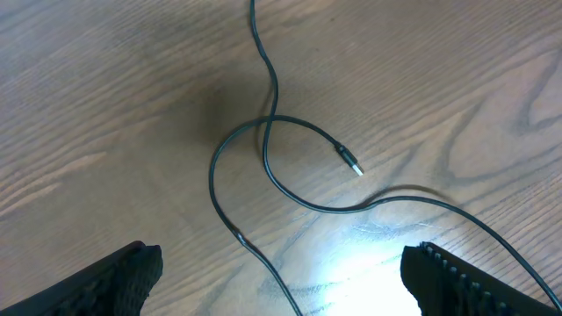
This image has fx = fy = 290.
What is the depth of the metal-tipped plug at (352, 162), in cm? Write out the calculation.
Real span ≈ 3.8 cm
Edge pixels: (337, 145), (362, 173)
Span in pixels = √((362 − 337)² + (173 − 145)²) = 38 px
Distance from the camera = focal length × real span / span in pixels = 290 × 3.8 / 38 = 29.0 cm
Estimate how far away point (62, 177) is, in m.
0.315
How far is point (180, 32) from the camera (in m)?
0.325
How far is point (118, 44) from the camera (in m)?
0.329
